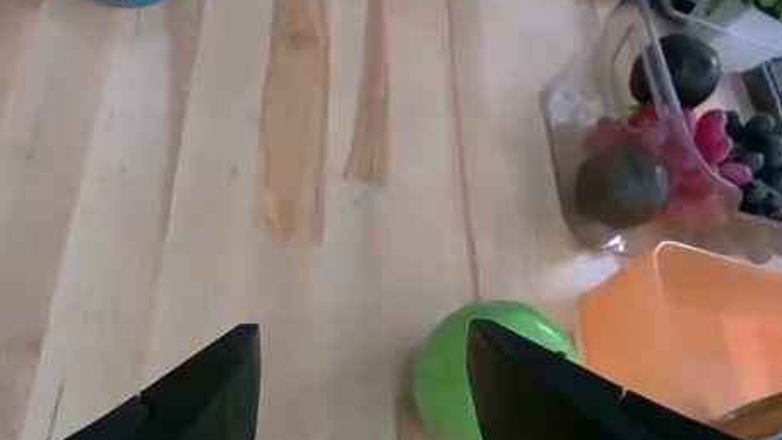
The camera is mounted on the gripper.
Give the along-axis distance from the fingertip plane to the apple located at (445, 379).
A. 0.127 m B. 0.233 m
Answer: A. 0.127 m
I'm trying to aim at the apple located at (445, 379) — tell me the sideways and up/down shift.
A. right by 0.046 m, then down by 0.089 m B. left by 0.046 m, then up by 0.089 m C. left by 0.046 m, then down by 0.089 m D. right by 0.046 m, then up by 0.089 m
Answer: A. right by 0.046 m, then down by 0.089 m
